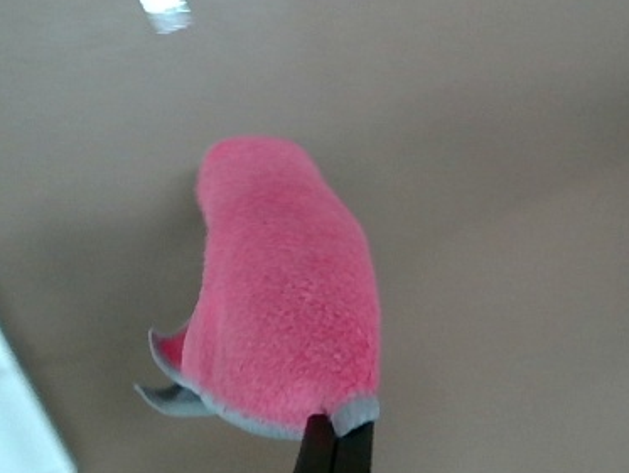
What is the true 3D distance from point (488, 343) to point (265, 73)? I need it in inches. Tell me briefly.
Measured point to point, point (488, 343) and point (265, 73) are 12.7 inches apart.

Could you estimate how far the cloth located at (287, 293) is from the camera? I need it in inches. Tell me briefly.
The z-distance from the camera to the cloth located at (287, 293) is 7.2 inches.

